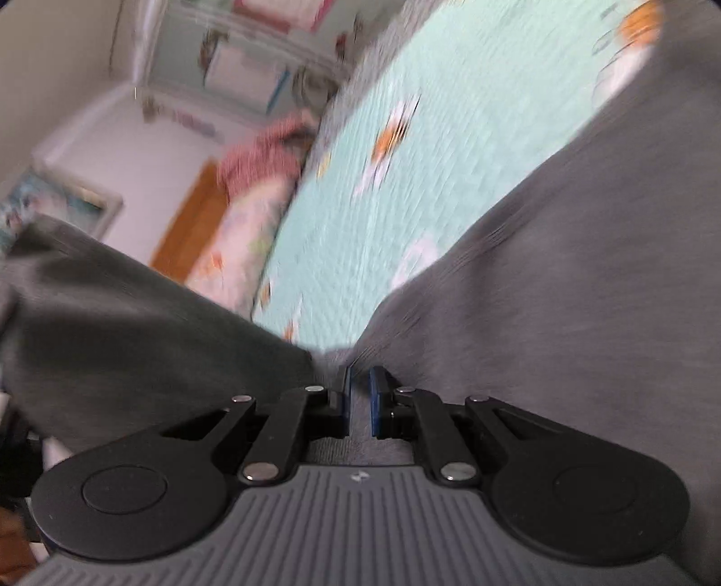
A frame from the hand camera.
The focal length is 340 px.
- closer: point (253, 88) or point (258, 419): point (258, 419)
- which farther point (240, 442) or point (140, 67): point (140, 67)
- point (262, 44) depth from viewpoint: 6 ft
